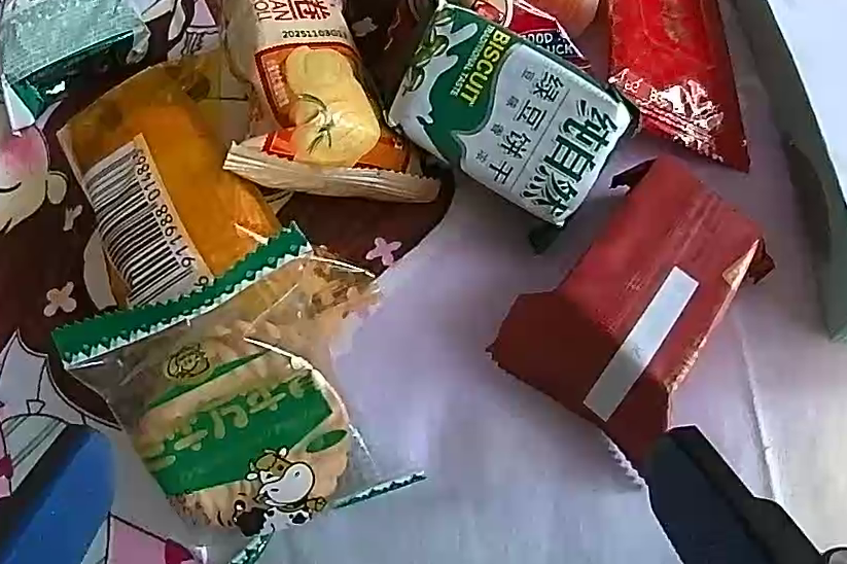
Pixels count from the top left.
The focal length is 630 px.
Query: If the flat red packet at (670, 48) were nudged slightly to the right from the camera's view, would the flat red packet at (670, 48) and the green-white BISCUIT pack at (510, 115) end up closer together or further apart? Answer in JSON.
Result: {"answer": "further apart"}
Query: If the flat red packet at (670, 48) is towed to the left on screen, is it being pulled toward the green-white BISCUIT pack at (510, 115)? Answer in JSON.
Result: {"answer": "yes"}
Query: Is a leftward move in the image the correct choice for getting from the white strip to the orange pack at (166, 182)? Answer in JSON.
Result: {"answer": "yes"}
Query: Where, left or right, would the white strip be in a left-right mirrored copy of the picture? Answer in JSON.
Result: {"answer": "left"}
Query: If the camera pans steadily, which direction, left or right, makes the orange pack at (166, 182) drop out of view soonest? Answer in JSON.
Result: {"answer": "right"}
